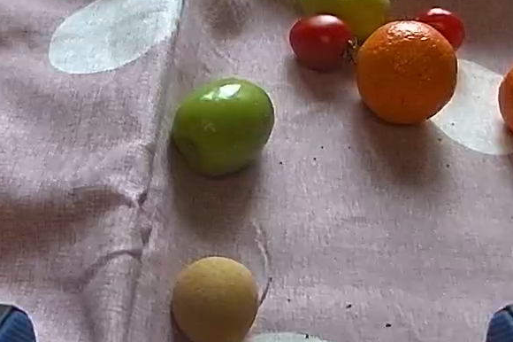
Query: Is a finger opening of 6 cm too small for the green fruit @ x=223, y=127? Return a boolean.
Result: False
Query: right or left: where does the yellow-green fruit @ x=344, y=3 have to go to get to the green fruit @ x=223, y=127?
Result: Left
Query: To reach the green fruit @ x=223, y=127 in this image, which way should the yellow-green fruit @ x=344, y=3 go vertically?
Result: Down
